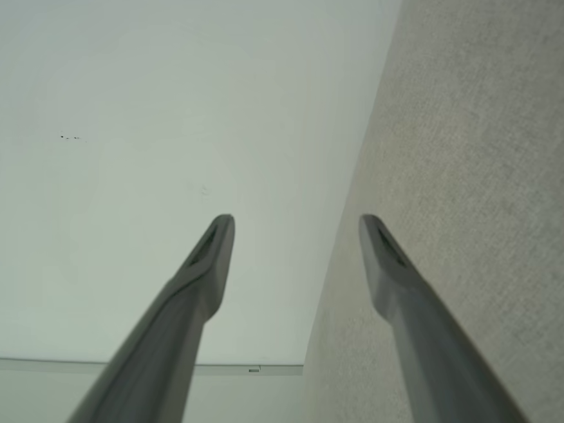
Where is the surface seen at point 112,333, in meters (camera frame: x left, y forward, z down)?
(0.496, 0.934, 0.356)

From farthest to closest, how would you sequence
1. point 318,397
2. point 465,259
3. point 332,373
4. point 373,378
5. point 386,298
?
1. point 318,397
2. point 332,373
3. point 373,378
4. point 465,259
5. point 386,298

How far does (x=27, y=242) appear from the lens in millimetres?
739

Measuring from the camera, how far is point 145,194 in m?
0.674

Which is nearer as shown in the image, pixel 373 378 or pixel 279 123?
pixel 373 378

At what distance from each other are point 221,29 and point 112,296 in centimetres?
71.6

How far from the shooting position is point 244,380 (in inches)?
39.81

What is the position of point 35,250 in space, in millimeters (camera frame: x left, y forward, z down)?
(586, 754, 93)

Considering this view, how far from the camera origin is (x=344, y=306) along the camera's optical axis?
406 mm

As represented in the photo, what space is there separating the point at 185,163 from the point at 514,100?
57.2cm

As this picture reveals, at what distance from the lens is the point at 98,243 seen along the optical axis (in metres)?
0.746

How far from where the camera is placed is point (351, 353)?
359 millimetres

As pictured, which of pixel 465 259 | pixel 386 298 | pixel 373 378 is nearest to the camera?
pixel 386 298

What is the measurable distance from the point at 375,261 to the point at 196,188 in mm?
618

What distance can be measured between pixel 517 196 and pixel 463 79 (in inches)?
3.65

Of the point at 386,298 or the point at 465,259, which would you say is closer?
the point at 386,298

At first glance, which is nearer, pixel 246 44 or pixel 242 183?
pixel 246 44

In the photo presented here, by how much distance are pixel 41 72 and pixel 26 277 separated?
21.33 inches

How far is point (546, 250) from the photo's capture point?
13.6 centimetres

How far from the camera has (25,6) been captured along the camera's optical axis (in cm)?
47.2

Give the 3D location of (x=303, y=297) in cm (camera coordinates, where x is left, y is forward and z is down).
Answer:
(-6.0, 86.1, 23.3)

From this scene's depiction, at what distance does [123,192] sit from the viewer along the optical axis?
671mm

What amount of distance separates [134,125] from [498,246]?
603mm
